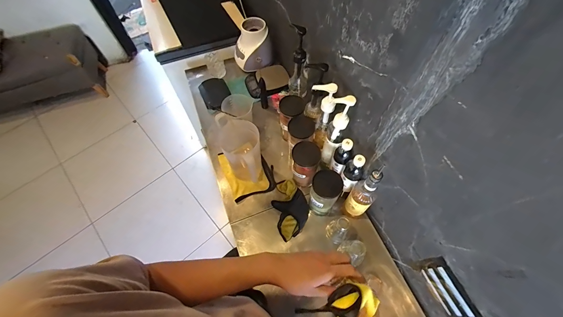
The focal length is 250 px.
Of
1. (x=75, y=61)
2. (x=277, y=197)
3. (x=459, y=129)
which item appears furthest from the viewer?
(x=75, y=61)

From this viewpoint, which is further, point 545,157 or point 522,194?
point 522,194

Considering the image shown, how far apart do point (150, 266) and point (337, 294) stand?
325mm

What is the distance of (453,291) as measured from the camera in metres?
0.578

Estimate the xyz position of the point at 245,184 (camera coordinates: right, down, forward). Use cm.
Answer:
(-13.3, 9.7, 92.4)

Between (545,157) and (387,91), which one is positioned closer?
(545,157)

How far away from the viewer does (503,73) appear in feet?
1.095

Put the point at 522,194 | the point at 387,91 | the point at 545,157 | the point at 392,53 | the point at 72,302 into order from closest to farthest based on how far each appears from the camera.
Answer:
the point at 72,302 < the point at 545,157 < the point at 522,194 < the point at 392,53 < the point at 387,91

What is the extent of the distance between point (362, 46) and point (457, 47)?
0.245 metres

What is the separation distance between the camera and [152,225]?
168.1cm

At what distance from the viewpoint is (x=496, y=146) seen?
37.6cm

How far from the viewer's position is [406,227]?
68.0cm

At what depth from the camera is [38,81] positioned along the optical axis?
1841 millimetres

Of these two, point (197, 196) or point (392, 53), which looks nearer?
point (392, 53)

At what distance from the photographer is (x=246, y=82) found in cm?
116.3

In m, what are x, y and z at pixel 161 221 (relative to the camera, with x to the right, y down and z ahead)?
(-0.814, 0.427, 1.704)

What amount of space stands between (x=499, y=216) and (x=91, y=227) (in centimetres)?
199.2

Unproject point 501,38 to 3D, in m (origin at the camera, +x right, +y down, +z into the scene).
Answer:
(0.282, -0.154, 0.321)

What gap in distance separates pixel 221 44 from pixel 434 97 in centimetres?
108.9

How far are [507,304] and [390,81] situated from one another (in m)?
0.473

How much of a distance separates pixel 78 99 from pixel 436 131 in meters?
2.495

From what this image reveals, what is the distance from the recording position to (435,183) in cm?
51.9

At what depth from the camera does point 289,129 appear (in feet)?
2.893
